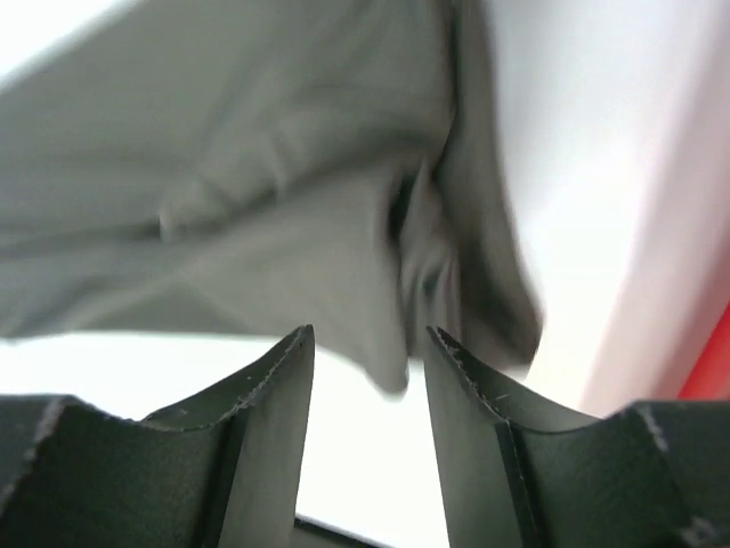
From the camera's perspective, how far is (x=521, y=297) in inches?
8.91

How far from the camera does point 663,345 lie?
20.7 cm

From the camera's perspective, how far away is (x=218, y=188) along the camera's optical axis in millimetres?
243

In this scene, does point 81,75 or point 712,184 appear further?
point 81,75

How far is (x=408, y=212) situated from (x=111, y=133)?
0.191 meters

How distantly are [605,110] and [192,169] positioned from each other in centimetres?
21.3

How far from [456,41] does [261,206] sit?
0.131 meters

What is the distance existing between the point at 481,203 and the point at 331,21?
0.346 ft

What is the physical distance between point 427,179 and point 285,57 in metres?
0.088

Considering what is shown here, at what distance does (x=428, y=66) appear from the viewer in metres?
0.179

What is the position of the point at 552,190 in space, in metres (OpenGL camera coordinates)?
(0.080, 0.042, -0.194)

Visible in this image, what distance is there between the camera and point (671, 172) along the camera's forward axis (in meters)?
0.175

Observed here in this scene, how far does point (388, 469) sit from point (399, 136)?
0.961 ft

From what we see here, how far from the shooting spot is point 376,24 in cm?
18.1

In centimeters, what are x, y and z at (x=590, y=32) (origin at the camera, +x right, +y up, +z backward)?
(7.7, 9.0, -15.2)

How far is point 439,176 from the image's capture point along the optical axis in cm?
20.9

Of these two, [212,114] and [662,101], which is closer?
[662,101]

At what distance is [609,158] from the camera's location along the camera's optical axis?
0.177 meters

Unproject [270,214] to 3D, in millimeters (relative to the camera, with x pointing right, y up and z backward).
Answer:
(-58, 38, -241)

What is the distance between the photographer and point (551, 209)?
0.200m
